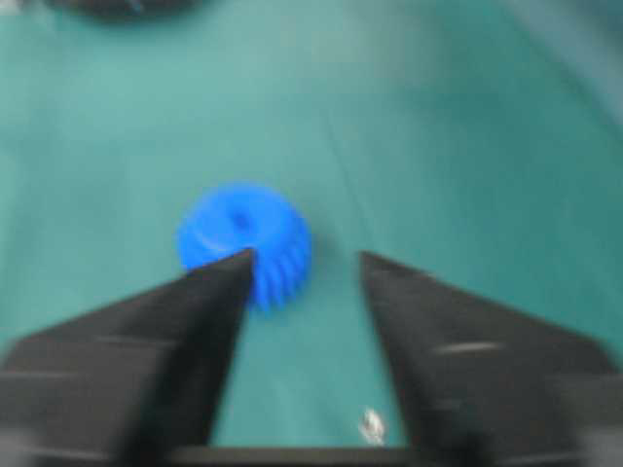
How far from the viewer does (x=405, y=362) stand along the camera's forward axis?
0.130 m

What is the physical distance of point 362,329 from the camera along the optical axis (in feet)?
1.239

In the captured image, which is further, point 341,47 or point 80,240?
point 341,47

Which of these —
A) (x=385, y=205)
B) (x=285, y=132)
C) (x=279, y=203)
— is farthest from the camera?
(x=285, y=132)

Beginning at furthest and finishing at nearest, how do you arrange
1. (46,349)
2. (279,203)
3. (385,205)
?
(385,205) > (279,203) > (46,349)

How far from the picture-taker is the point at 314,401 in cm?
34.5

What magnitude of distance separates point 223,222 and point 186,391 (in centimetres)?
27.2

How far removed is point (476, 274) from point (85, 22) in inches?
18.82

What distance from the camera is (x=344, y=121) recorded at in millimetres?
529

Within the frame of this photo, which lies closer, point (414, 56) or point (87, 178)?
point (87, 178)

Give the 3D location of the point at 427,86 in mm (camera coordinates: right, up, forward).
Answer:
(107, 140, 563)

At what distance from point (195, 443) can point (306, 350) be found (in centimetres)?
24.9

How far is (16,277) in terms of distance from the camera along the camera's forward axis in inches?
16.12

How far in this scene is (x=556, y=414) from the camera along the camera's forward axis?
0.262ft

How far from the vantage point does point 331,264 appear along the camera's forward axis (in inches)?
16.32

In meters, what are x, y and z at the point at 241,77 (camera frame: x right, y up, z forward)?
(-0.060, 0.150, 0.575)

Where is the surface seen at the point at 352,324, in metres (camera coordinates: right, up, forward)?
(0.027, -0.049, 0.380)

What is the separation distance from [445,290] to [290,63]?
1.647ft

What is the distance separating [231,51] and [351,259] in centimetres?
28.8

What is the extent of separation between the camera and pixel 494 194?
462 millimetres

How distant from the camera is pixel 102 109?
544 mm

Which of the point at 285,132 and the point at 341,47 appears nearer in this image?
the point at 285,132

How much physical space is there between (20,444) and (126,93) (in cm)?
52.2
